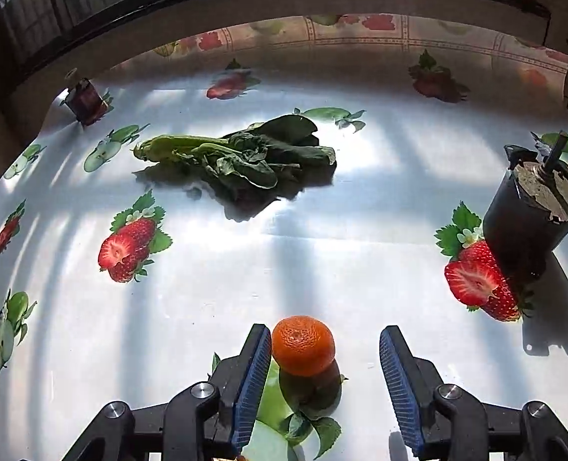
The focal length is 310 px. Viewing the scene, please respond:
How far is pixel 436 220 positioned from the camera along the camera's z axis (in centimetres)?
19.1

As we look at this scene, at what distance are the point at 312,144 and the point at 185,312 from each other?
168 mm

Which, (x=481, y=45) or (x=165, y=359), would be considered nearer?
(x=165, y=359)

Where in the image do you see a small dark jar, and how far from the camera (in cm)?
(86, 100), 41.0 cm

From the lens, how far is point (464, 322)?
0.145 m

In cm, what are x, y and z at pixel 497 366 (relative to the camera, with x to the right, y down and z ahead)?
(11.4, 7.3, 12.4)

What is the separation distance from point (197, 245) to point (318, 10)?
90.6cm

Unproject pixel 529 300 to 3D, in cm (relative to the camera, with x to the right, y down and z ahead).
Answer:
(15.2, 4.2, 14.2)

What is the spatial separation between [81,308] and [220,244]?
0.405 feet

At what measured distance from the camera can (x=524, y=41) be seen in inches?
9.24

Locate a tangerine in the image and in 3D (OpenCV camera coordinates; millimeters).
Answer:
(303,345), at (8, 52, 132)

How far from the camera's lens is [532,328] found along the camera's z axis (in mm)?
131

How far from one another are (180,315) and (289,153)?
13.7 centimetres

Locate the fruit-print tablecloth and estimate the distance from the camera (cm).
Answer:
(378, 247), 18.5 cm

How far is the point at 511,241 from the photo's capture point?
0.490 feet

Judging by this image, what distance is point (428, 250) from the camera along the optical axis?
0.178m

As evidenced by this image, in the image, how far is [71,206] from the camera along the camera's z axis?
0.904 feet

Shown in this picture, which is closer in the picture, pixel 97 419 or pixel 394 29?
pixel 97 419

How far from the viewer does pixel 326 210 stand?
0.210 m

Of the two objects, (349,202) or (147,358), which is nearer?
(147,358)
